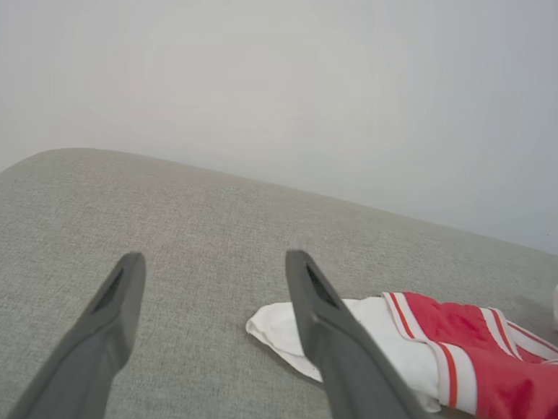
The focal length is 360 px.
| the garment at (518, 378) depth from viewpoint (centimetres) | 20.1 |
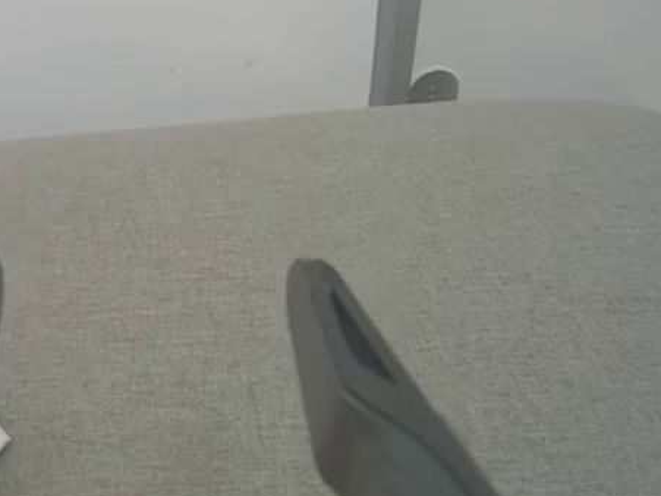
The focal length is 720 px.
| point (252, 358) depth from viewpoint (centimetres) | 27.8 |
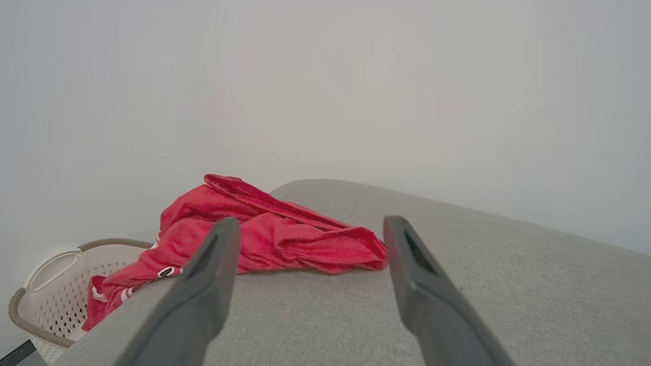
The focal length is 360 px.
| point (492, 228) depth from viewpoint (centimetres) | 43.4 |
